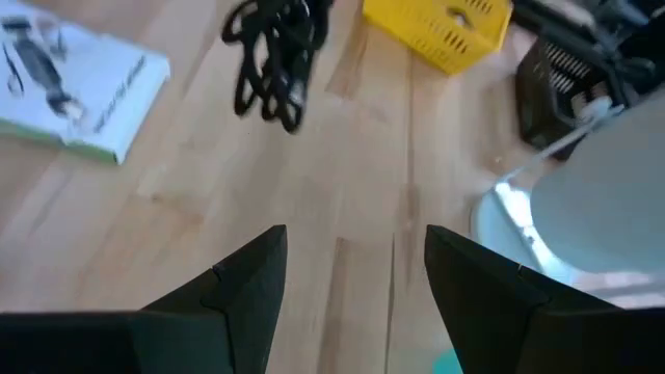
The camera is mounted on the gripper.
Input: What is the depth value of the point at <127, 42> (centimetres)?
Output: About 24.2 cm.
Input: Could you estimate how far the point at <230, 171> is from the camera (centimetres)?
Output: Looks like 22.7 cm.
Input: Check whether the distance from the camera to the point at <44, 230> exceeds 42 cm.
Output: No.
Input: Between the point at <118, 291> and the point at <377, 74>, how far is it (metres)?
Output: ~0.274 m
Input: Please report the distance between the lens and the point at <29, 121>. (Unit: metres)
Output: 0.180 m or so.
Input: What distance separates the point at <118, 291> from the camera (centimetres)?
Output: It's roughly 17.4 cm from the lens.
